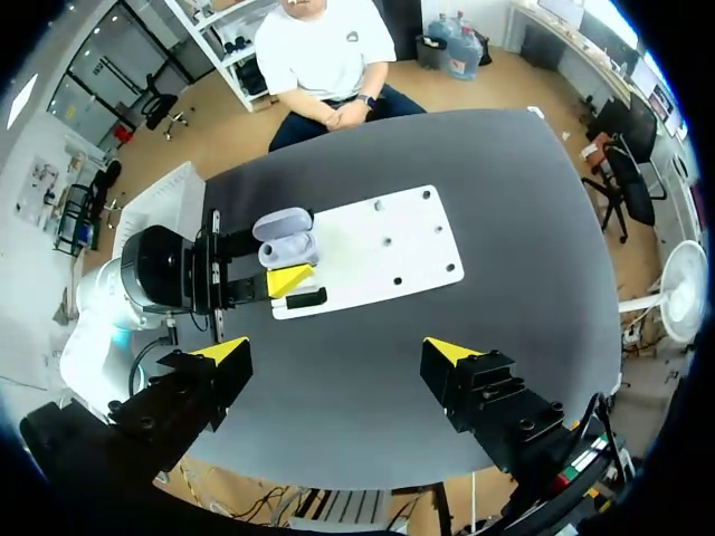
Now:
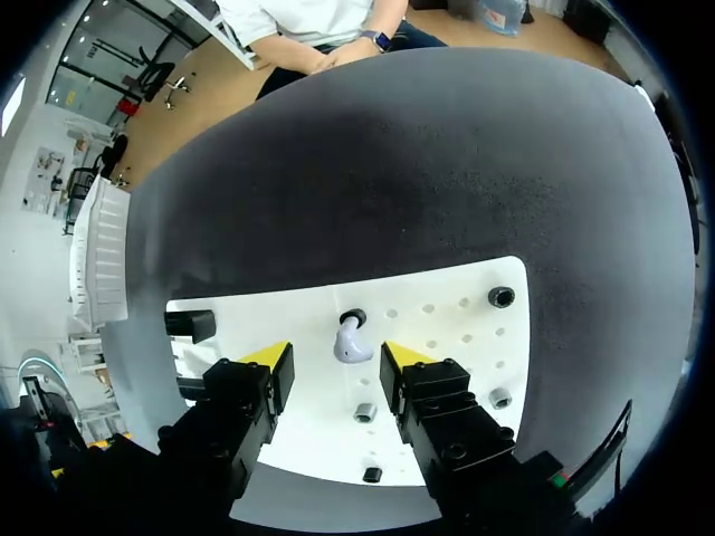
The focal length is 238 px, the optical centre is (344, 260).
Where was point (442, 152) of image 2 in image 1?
[403, 159]
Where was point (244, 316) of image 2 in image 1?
[328, 219]
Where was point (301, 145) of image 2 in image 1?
[348, 158]
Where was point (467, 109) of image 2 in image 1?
[412, 144]
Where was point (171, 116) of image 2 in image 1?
[170, 148]
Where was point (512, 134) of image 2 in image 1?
[429, 151]
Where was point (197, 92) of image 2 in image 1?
[195, 127]
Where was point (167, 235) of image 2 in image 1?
[261, 198]
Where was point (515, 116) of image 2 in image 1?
[432, 144]
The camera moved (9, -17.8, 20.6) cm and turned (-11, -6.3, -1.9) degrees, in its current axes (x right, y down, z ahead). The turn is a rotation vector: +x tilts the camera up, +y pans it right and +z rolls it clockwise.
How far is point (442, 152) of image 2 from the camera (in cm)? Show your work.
In image 1: (403, 159)
Lens distortion: too large to triangulate
Depth ≈ 12.8 cm
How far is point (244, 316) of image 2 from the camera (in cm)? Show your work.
In image 1: (328, 219)
Lens distortion: too large to triangulate
Depth ≈ 15.6 cm
